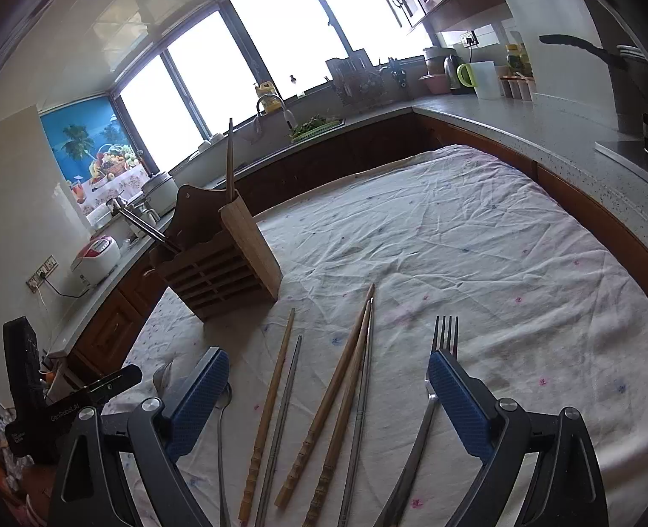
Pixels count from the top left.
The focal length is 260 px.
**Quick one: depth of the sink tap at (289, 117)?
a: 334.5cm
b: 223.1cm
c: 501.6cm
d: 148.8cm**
d

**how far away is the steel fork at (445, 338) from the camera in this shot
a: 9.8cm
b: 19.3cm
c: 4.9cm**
b

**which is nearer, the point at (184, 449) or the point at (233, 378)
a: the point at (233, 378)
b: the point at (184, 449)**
b

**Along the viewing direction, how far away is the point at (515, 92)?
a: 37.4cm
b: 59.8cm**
b

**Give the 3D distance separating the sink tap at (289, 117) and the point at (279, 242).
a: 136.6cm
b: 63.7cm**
a

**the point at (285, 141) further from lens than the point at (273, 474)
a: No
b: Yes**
b

